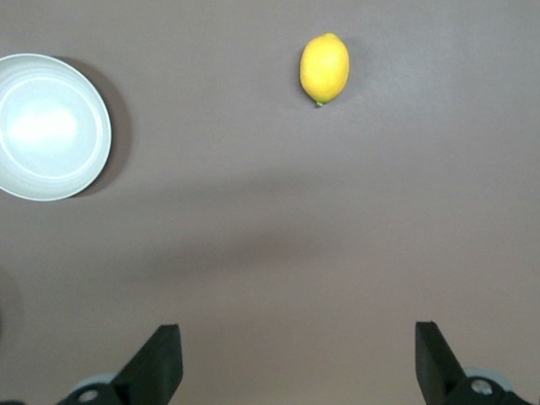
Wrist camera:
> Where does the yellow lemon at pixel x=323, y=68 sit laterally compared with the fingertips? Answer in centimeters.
Right 1.2cm.
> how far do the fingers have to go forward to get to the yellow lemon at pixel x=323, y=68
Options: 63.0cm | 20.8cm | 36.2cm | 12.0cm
36.2cm
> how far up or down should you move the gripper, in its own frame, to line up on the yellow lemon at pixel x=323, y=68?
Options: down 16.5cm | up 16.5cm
up 16.5cm
